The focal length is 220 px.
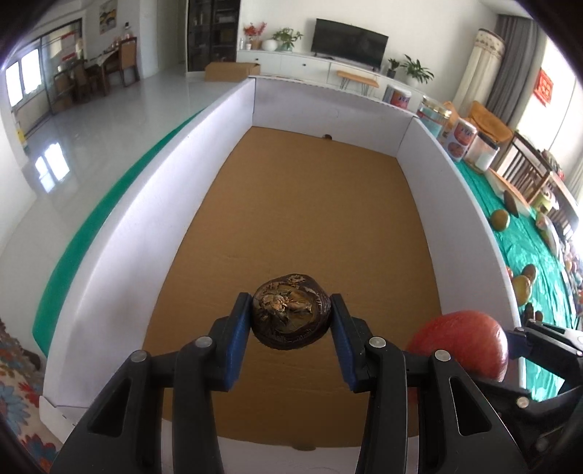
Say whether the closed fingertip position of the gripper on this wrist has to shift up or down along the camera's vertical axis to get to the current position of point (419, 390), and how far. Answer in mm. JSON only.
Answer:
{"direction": "down", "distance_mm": 20}

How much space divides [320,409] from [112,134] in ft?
7.965

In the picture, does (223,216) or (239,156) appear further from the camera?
(239,156)

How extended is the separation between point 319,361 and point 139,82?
4.390m

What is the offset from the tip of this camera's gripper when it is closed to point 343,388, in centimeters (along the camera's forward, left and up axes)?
(1.8, -4.4, -8.3)

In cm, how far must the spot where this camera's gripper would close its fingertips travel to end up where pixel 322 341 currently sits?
6.9

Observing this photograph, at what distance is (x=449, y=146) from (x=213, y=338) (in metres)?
0.663

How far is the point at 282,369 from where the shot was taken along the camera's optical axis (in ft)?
0.506

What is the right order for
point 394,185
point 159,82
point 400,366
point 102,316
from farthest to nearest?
1. point 159,82
2. point 394,185
3. point 102,316
4. point 400,366

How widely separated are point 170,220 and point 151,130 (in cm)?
192.6

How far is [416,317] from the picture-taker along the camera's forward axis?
19.2cm

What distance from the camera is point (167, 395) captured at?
0.431 ft

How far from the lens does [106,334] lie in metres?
0.103

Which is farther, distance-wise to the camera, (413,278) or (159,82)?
(159,82)

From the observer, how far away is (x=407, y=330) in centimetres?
18.4

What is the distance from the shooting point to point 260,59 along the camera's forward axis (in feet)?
6.861

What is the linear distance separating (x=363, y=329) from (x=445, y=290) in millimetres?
184

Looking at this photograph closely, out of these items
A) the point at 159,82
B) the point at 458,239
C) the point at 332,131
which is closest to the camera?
the point at 458,239

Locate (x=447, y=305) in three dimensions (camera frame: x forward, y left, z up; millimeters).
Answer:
(189, -169, -68)

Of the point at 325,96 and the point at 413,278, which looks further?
the point at 325,96

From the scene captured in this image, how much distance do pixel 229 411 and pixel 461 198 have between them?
0.298m

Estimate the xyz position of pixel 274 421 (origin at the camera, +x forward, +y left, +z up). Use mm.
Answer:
(129, 11, -135)

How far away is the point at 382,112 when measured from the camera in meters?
0.314

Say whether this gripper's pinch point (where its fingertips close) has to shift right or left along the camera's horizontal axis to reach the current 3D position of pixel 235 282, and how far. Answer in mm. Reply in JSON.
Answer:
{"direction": "left", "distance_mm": 47}

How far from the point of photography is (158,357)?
0.214 ft

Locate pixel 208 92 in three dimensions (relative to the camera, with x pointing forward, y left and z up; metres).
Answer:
(1.971, 0.879, 1.641)

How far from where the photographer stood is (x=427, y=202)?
0.863 feet
